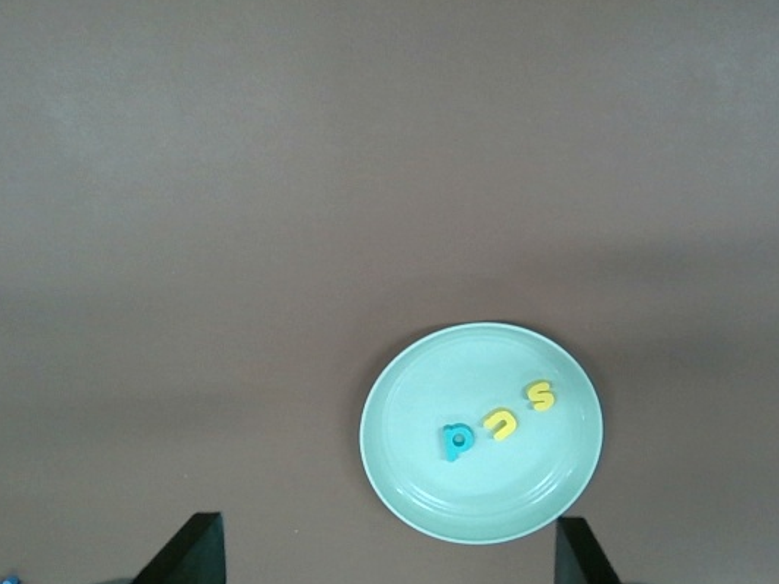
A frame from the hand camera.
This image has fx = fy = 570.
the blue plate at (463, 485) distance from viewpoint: 49.5 centimetres.
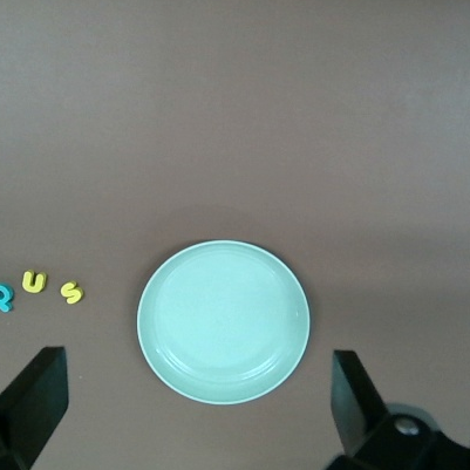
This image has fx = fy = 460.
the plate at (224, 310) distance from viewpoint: 53.8 centimetres.
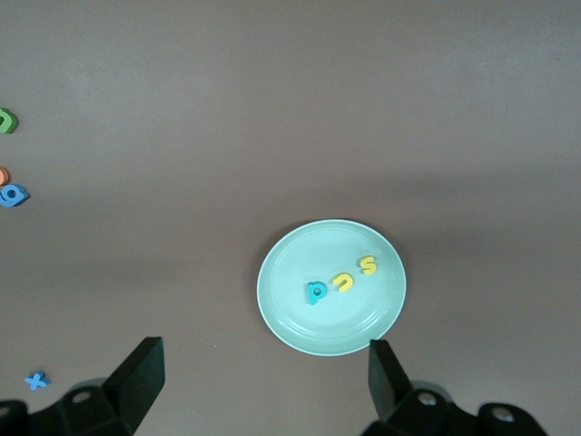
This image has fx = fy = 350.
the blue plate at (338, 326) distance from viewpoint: 50.0 centimetres.
